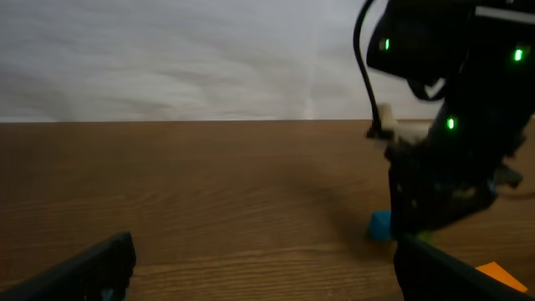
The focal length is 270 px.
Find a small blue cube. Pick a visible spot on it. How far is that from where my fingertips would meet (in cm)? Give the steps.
Where the fingertips would meet: at (262, 251), depth ≈ 9.6 cm
Small blue cube: at (379, 222), depth ≈ 34.0 cm
Ahead = object depth - fingertip depth = 34.0 - 9.6 = 24.4 cm
Right of the fingertips ≈ 14.9 cm
Down from the fingertips ≈ 5.5 cm
Total distance = sqrt(ahead^2 + right^2 + down^2) = sqrt(24.4^2 + 14.9^2 + 5.5^2) = 29.1 cm
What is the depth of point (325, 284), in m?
0.28
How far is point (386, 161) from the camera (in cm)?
52.6
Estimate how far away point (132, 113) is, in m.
0.59
